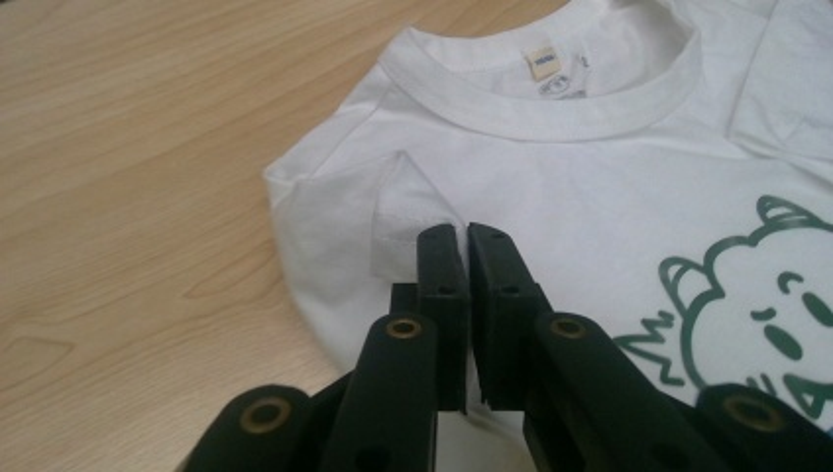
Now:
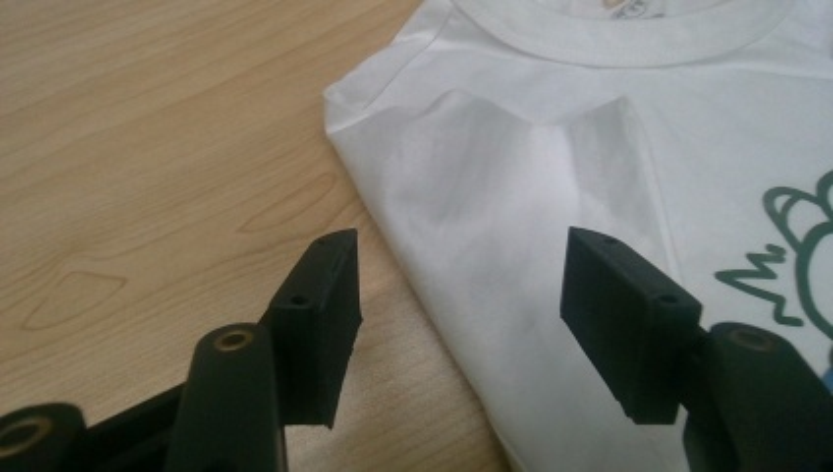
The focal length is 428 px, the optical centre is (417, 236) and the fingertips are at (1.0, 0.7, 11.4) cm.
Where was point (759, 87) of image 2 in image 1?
[662, 162]
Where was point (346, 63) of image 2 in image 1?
[295, 131]
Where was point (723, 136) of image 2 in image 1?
[629, 208]
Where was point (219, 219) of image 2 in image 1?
[166, 284]
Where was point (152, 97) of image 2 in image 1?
[106, 161]
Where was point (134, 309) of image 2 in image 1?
[80, 374]
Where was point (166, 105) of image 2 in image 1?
[119, 169]
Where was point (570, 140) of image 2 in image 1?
[493, 211]
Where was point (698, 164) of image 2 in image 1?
[605, 234]
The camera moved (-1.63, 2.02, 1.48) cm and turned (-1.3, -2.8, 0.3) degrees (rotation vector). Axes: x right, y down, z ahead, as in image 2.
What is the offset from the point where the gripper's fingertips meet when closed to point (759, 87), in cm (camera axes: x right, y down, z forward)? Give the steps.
Same point in image 1: (662, 162)
Lens distortion: small
Without the rotation = (662, 162) rotated by (1.3, 2.8, -0.3) degrees = (691, 148)
Disparity in x = 691 − 759 = -68 px
Pixels from centre = 691 − 417 = 274 px
Depth = (focal length × move right − pixels from centre × move ahead) ÷ disparity = (428 × (-1.63) − 274 × 1.48) ÷ (-68) = (-697.64 − 405.52) ÷ (-68) = -1103.16 ÷ (-68) = 16.2 cm
Right of the camera ≈ 13.1 cm
Down from the camera ≈ -5.7 cm
From the fingertips = (right, down, depth) − fingertips = (13.1, -5.7, 16.2) − (1.0, 0.7, 11.4) = (12.1, -6.4, 4.8) cm
Would the fingertips close on that exact spot? no
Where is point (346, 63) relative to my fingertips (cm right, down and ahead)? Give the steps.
Same point in image 1: (295, 131)
Lens distortion: small
Without the rotation = (295, 131) rotated by (1.3, 2.8, -0.3) degrees = (316, 123)
Disparity in y = 123 − 63 = 60 px
Pixels from centre = 123 − 236 = -113 px
Depth = (focal length × move down − pixels from centre × move ahead) ÷ disparity = (428 × 2.02 − (-113) × 1.48) ÷ 60 = (864.56 − (-167.24)) ÷ 60 = 1031.8 ÷ 60 = 17.2 cm
Right of the camera = (x − centre x) × depth ÷ focal length = (346 − 417) × 17.2 ÷ 428 = -2.9 cm
Down from the camera = (y − centre y) × depth ÷ focal length = (63 − 236) × 17.2 ÷ 428 = -7.0 cm
From the fingertips = (right, down, depth) − fingertips = (-2.9, -7.0, 17.2) − (1.0, 0.7, 11.4) = (-3.9, -7.7, 5.8) cm
Would the fingertips close on that exact spot? no
